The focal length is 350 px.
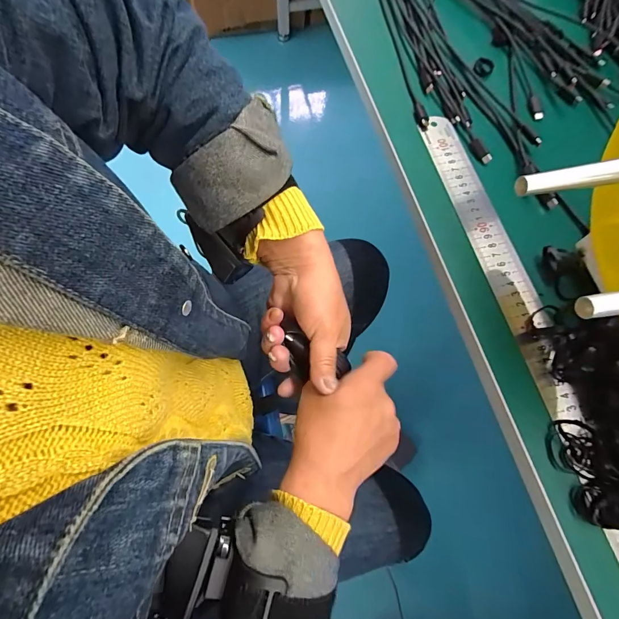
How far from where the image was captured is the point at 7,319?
10.6 cm

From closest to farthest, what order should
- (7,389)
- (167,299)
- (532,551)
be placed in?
1. (7,389)
2. (167,299)
3. (532,551)

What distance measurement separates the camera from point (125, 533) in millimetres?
122

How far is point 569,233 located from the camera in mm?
337

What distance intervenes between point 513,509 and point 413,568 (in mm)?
294

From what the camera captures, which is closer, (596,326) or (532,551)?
(596,326)

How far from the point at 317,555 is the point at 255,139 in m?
0.274

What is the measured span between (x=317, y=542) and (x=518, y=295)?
25.3 centimetres

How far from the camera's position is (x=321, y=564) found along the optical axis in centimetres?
21.6

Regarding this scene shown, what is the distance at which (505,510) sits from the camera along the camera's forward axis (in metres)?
0.882

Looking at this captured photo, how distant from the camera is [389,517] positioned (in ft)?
1.444

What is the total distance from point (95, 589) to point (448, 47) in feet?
1.781

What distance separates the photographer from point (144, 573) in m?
0.127

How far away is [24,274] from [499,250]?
33.9 centimetres

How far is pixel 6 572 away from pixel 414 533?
51.5cm

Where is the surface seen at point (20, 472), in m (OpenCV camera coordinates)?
(-0.096, 0.054, 0.117)

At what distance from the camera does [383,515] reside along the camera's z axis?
43.8cm

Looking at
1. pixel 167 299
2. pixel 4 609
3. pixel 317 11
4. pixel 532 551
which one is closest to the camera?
pixel 4 609

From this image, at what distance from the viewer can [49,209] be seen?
106mm

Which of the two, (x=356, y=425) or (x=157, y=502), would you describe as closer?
(x=157, y=502)

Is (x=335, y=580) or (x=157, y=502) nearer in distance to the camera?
(x=157, y=502)

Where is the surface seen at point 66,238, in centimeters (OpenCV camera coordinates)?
(-7.7, -2.3, 11.1)

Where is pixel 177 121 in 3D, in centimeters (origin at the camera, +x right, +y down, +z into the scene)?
(-8.8, -12.6, 23.5)
